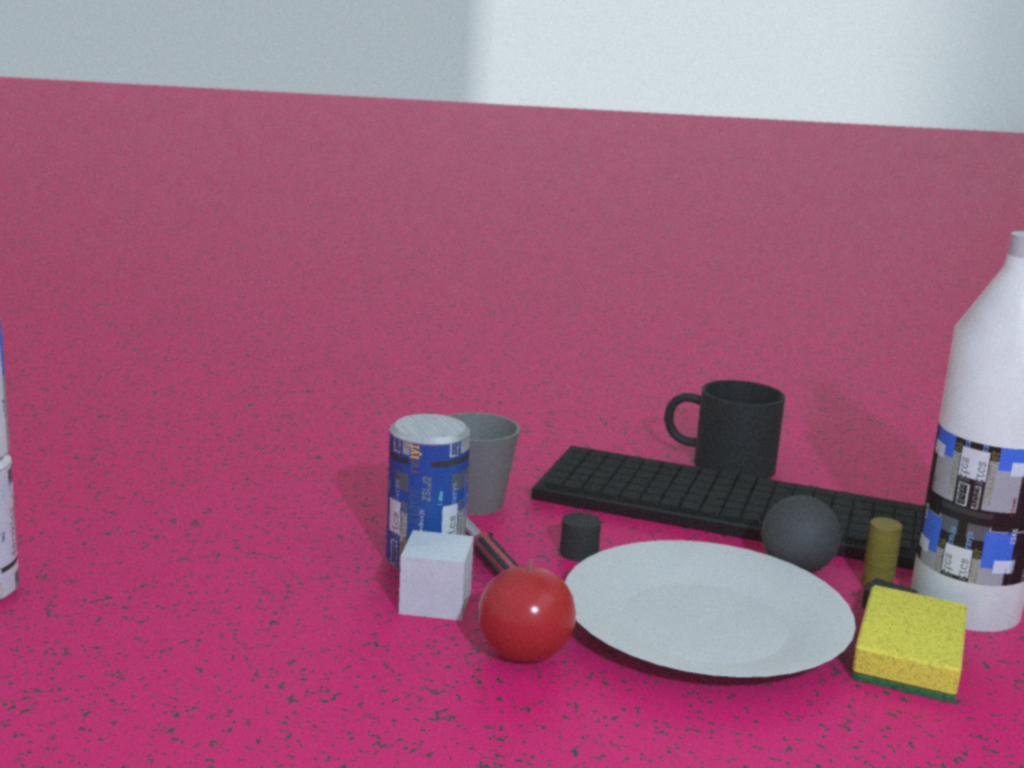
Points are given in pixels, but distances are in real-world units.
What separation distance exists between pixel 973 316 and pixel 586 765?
1.495 ft

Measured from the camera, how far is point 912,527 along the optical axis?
1.145 metres

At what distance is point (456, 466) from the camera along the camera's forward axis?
100.8 cm

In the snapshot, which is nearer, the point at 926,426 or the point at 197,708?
the point at 197,708

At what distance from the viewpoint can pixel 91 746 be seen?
0.780 metres

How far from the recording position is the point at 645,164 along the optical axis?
12.109 ft

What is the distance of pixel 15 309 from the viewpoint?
5.748 feet

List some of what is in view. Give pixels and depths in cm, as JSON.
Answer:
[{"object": "block", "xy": [436, 575], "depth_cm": 95.4}, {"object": "can", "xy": [426, 479], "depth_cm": 100.1}]

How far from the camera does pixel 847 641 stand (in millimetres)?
922

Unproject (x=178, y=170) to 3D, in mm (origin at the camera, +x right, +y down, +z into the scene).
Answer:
(-818, -524, 3063)

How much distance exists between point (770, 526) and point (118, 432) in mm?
684

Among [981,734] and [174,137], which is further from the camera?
[174,137]

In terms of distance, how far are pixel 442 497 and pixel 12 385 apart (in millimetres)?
678

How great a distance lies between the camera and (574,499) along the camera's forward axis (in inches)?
46.62

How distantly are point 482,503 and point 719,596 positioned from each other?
9.70 inches

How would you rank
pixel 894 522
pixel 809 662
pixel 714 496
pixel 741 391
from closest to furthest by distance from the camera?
1. pixel 809 662
2. pixel 894 522
3. pixel 714 496
4. pixel 741 391

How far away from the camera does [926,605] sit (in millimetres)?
970

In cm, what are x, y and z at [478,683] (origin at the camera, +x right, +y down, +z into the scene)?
(-2.4, 21.0, 87.7)
